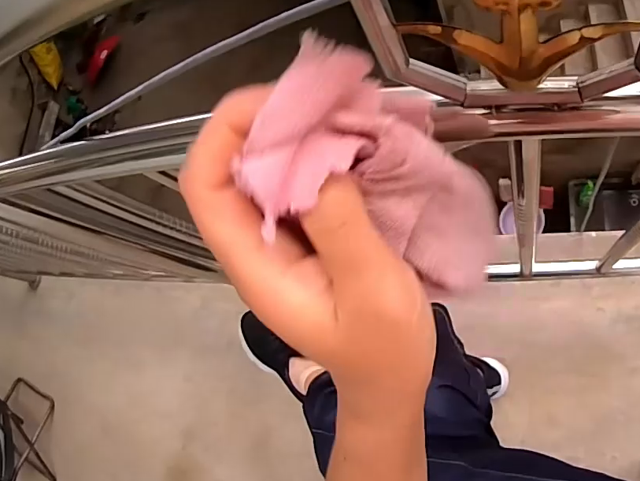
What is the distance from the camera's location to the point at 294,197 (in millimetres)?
140

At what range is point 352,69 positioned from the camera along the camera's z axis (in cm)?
12.8

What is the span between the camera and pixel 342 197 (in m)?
0.14

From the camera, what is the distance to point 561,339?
0.85 metres

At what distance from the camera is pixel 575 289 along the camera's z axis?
0.83 metres

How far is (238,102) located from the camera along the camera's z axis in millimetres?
135

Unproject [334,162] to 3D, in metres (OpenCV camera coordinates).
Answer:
(0.004, -0.022, 0.136)

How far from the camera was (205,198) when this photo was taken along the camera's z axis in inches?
5.68

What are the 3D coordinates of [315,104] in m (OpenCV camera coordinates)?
(-0.002, -0.036, 0.128)

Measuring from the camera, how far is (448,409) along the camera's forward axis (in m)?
0.45

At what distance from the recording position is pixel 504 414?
2.757 ft
